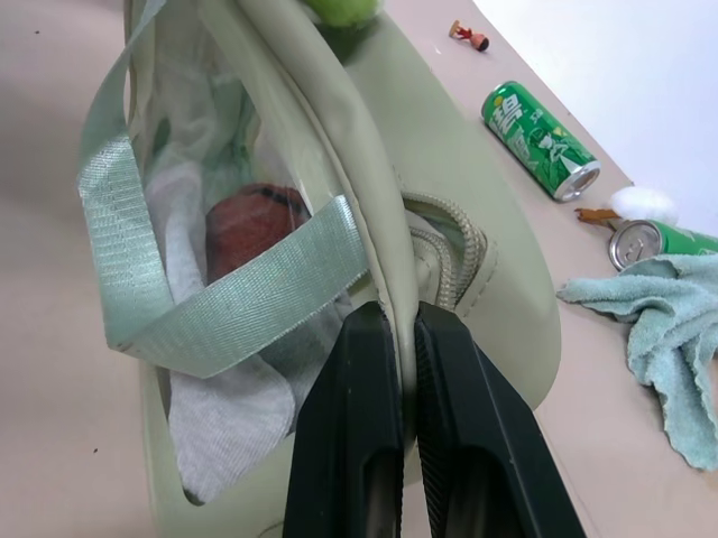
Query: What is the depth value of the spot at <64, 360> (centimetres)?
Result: 19.1
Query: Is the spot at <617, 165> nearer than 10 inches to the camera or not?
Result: no
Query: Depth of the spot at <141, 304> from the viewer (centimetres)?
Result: 13.8
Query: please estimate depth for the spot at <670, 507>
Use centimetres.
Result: 28.5
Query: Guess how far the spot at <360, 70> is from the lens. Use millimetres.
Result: 131
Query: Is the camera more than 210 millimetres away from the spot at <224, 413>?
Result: no
